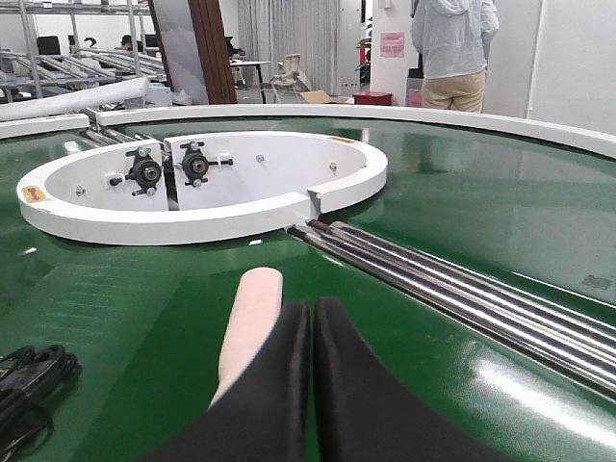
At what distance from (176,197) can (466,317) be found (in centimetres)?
82.9

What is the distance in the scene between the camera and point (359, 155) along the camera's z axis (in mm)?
956

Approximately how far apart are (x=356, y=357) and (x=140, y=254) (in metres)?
0.553

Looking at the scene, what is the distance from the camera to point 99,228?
0.613m

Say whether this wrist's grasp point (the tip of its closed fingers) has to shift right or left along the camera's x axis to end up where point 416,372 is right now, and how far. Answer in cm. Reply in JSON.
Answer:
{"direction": "right", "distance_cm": 8.7}

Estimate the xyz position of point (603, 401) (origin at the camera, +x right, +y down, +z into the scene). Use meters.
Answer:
(0.215, 0.136, 0.348)

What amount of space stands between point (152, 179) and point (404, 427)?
105.1cm

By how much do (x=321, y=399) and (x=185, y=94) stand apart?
228.7 centimetres

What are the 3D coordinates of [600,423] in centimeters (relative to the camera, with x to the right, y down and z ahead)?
(20.1, 14.3, 32.8)

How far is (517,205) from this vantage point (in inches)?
29.94

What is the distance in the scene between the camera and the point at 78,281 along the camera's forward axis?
0.535 m

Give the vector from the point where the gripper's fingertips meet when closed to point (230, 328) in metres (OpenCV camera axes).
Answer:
(-0.057, 0.054, 0.232)

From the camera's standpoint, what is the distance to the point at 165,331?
1.450 feet

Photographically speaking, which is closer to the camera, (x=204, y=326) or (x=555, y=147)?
(x=204, y=326)

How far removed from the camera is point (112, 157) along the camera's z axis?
995 mm

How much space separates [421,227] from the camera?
680 millimetres

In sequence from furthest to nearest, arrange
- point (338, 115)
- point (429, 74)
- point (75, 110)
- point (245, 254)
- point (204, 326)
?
point (429, 74)
point (75, 110)
point (338, 115)
point (245, 254)
point (204, 326)

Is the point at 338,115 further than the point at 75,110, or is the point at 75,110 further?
the point at 75,110

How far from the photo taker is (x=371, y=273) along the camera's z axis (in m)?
0.550

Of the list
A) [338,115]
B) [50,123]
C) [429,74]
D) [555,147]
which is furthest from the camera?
[429,74]

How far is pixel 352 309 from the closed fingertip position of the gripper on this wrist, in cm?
36.3

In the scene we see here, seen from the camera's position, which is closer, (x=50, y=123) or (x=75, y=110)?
(x=50, y=123)

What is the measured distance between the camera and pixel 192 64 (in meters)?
2.116

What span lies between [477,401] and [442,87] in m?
2.900

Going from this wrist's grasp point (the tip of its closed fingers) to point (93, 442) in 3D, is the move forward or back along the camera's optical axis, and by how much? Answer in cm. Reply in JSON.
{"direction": "forward", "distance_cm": 20.2}

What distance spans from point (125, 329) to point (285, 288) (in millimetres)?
164

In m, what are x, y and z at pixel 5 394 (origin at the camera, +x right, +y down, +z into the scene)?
(-0.209, 0.124, 0.332)
